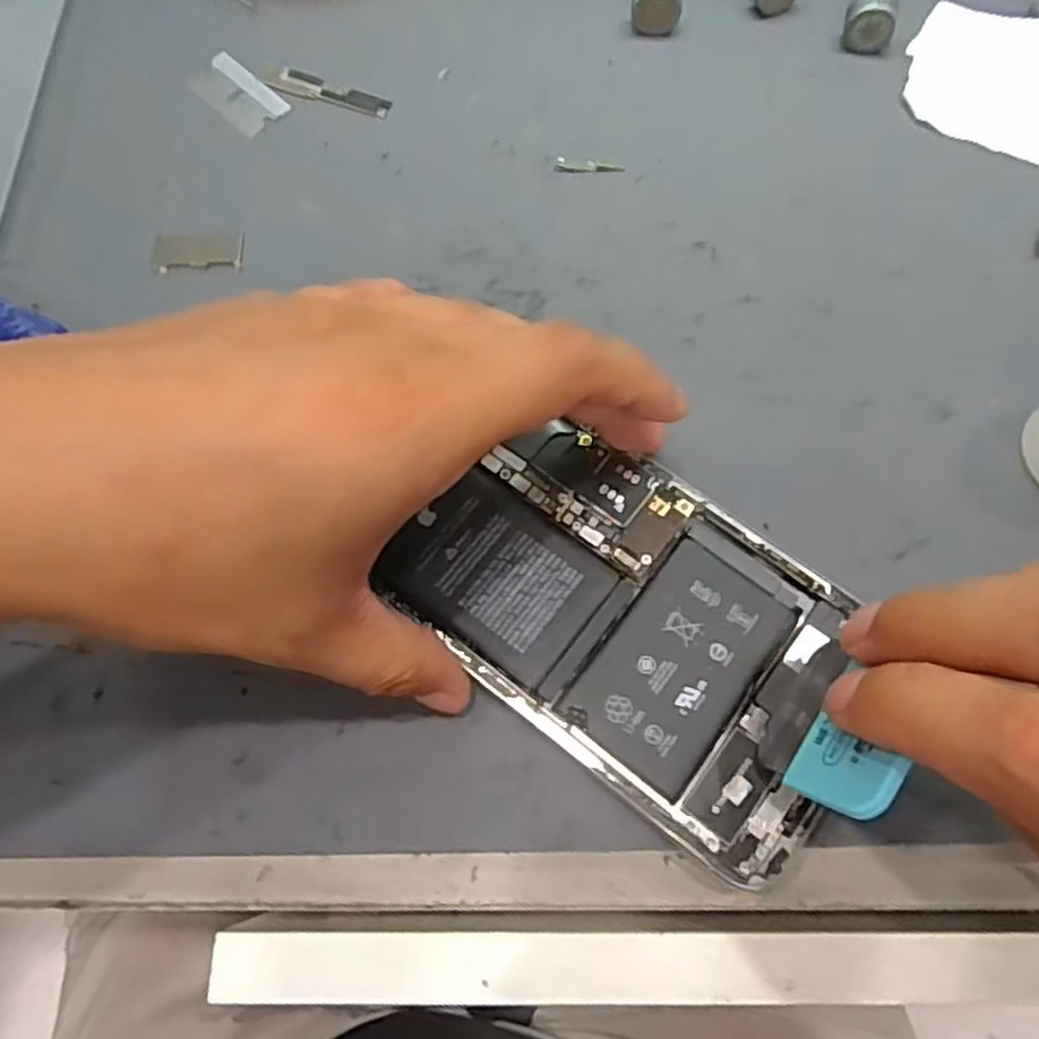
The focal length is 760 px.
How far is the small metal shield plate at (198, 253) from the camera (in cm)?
24.6
